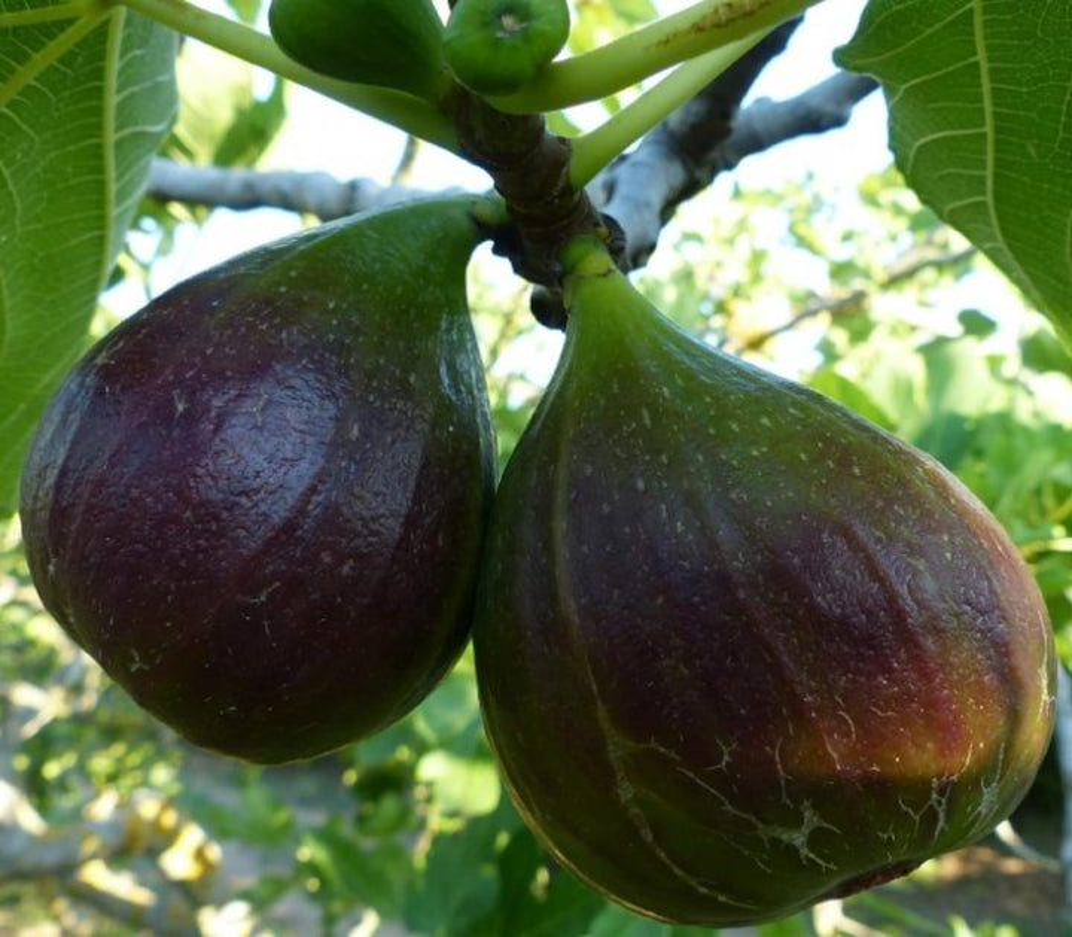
Q: To grasp the fig at column 742, row 632, what opening width is needed? Tell me briefly.
A: Roughly 52 mm.
